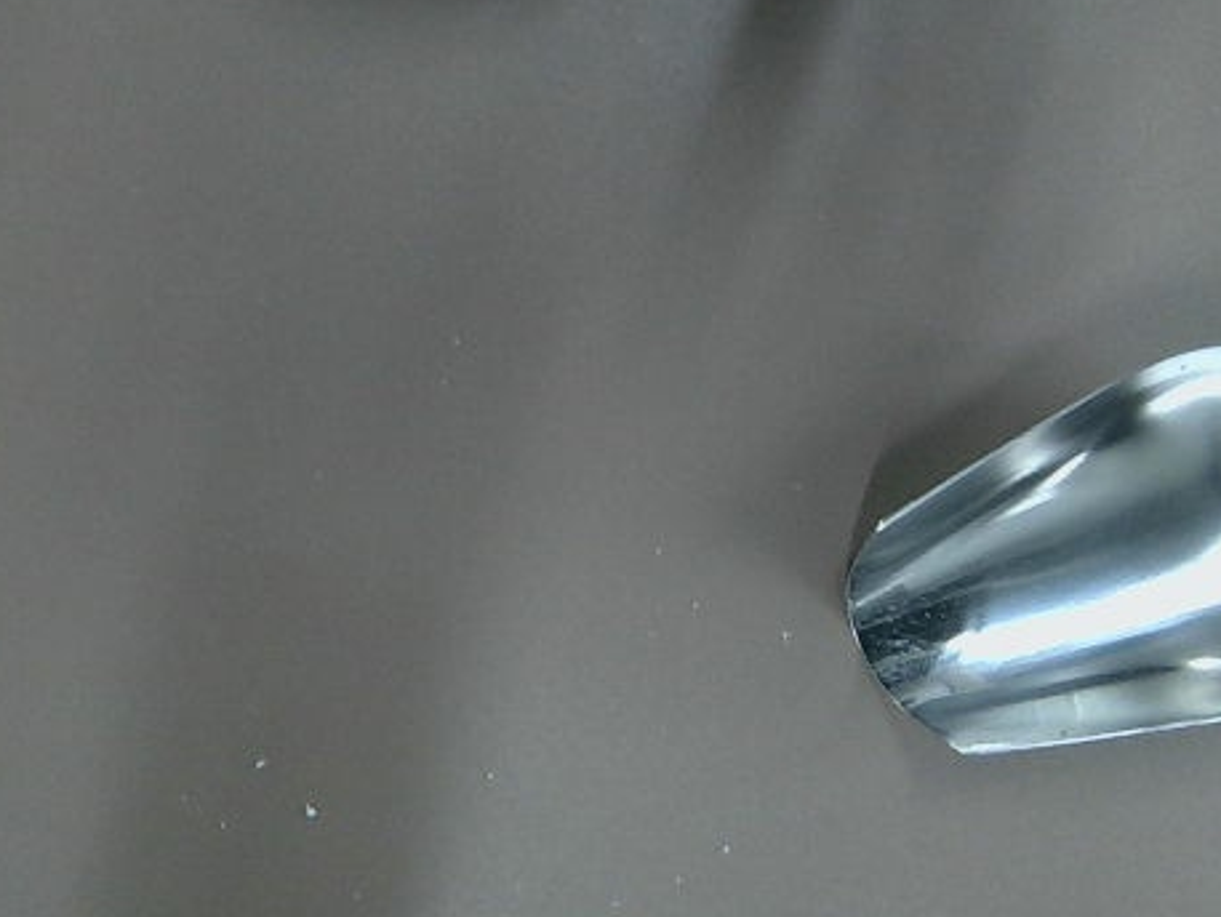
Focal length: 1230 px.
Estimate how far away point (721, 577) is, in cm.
34.7
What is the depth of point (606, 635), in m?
0.35
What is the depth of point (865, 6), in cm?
34.8
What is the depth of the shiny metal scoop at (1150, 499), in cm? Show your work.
Real size: about 9.6 cm
Edges: (1132, 376), (1185, 724)
Apparent size = sqrt((1185 - 1132)^2 + (724 - 376)^2) = 352 px
Distance from the camera = focal length * real size / apparent size = 1230 * 9.6 / 352 = 33.5 cm
